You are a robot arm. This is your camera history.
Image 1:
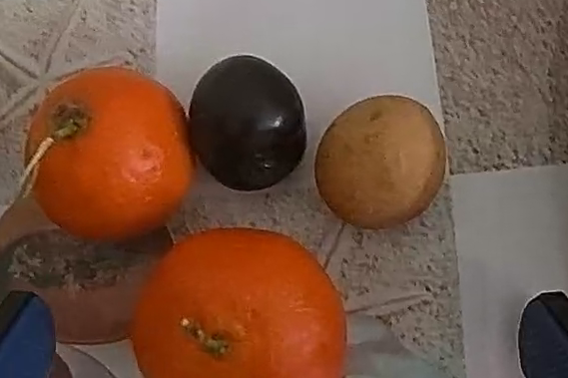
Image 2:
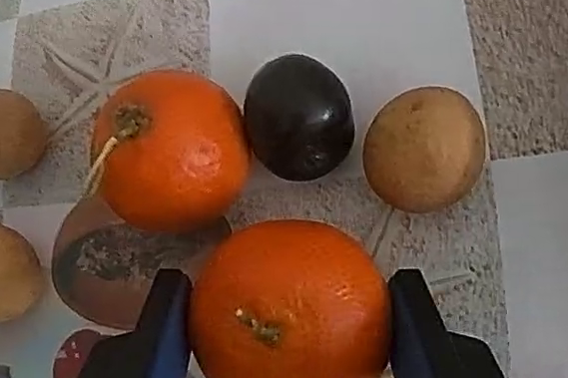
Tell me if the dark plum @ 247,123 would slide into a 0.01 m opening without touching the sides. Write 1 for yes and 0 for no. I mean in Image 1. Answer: 0
